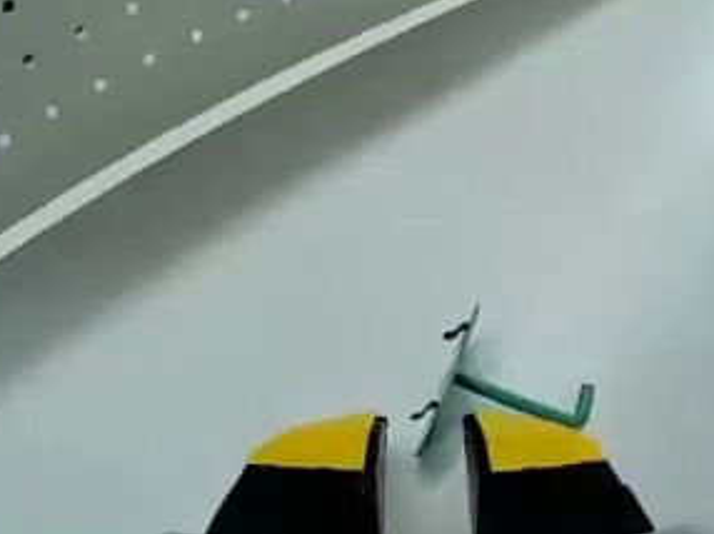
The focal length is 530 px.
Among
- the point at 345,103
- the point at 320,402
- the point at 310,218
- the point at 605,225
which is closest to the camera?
the point at 320,402

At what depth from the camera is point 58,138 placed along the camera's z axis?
209 mm

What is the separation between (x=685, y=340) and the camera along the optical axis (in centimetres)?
14.3

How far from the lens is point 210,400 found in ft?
0.522

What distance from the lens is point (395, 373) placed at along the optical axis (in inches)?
6.18

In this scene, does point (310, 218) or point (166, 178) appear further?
point (166, 178)

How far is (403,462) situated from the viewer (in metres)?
0.138

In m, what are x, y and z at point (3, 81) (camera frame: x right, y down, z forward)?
(-0.153, -0.069, 0.177)

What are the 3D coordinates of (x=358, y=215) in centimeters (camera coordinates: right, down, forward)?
(0.0, -2.0, 20.4)

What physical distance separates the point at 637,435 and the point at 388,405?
72mm

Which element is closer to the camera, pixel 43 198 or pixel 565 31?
pixel 43 198

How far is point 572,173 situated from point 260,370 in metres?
0.142

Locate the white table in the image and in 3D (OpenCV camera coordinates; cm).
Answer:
(702, 180), at (14.3, -3.1, 18.4)

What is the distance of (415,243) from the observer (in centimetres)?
18.9

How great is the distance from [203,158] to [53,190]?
0.077m

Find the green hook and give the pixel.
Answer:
(518, 402)

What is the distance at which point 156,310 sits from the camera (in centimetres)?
18.7

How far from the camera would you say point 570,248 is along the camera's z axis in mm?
176

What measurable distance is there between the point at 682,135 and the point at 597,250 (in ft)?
0.292
